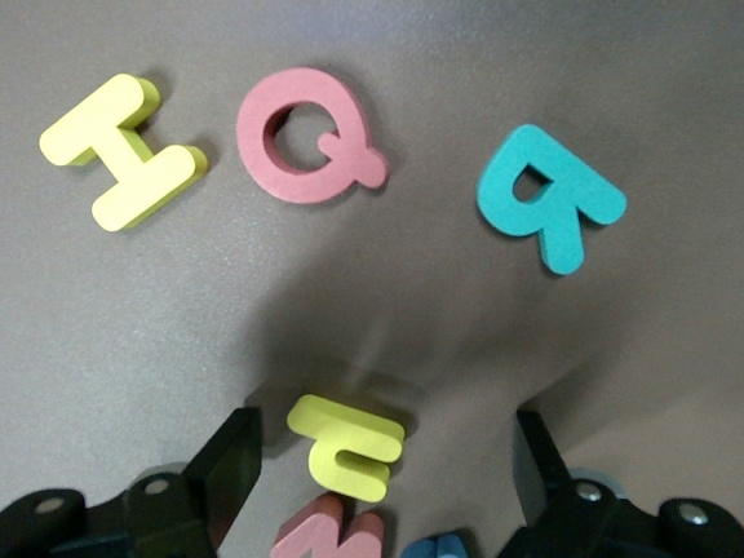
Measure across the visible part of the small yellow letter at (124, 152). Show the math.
Actual size ≈ 3.1 cm
Endpoints: (84, 101), (165, 203)
Size in pixels = √((165 − 84)² + (203 − 101)²) = 130 px
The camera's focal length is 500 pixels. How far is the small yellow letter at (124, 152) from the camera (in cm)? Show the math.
Depth = focal length × actual size / size in pixels = 500 × 3.1 / 130 = 11.9 cm
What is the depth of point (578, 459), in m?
0.148
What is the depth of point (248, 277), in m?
0.139
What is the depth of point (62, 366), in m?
0.148
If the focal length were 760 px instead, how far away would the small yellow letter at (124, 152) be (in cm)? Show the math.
Depth = focal length × actual size / size in pixels = 760 × 3.1 / 130 = 18.1 cm
